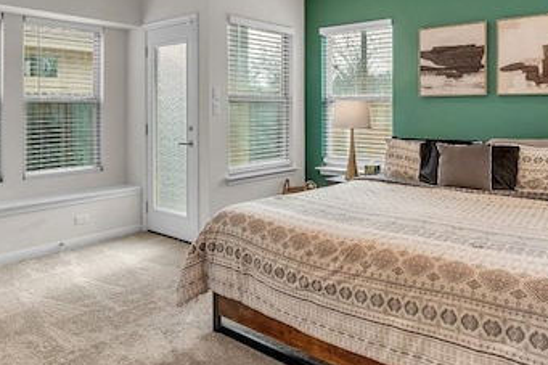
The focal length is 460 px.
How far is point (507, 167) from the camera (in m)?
3.273
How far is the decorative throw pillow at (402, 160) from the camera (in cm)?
380.9
